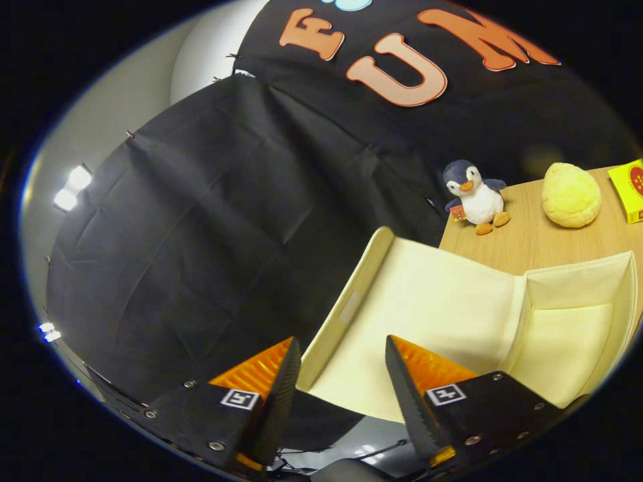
So how far away from us is point (163, 213) in this picture? Answer in a sentence.
=> The estimated depth of point (163, 213) from the camera is 65.1 cm.
distance point (347, 196) and point (408, 225)
Answer in a sentence.
=> The real-world distance between point (347, 196) and point (408, 225) is approximately 30.5 cm.
Which is nearer to the camera, would you say: point (408, 225) or point (173, 306)? Answer in a sentence.
=> In the depth comparison of point (408, 225) and point (173, 306), the closer one is point (173, 306).
Point (347, 212) is how far from the camera? Answer in a sentence.
=> In camera coordinates, point (347, 212) has a depth of 88.4 cm.
Tell me the distance from the viewpoint to point (297, 189). Answer in a sentence.
=> The camera depth at point (297, 189) is 81.6 cm.
Camera distance of point (228, 147)? Answer in a sentence.
=> Along the camera's viewing axis, point (228, 147) is 75.7 cm out.
What's the z-distance of point (347, 196) from the camera? Answer in a sentence.
=> From the viewpoint of this photo, point (347, 196) is 89.0 cm away.
How much is the distance from point (163, 213) to point (347, 212)? Answer in a sentence.
=> Point (163, 213) and point (347, 212) are 72.8 cm apart.
